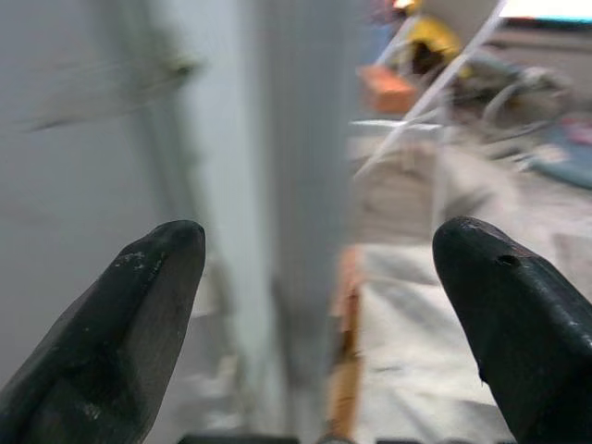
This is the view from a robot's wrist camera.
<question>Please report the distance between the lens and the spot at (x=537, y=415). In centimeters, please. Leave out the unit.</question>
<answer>6.4</answer>
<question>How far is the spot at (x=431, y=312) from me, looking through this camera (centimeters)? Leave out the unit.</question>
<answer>100.1</answer>
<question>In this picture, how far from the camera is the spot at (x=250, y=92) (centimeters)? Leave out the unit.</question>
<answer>15.1</answer>
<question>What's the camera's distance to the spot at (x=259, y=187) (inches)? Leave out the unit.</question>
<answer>7.2</answer>
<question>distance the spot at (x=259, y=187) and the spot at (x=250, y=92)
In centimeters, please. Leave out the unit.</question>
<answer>4.7</answer>
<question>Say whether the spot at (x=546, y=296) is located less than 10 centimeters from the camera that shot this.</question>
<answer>Yes.</answer>
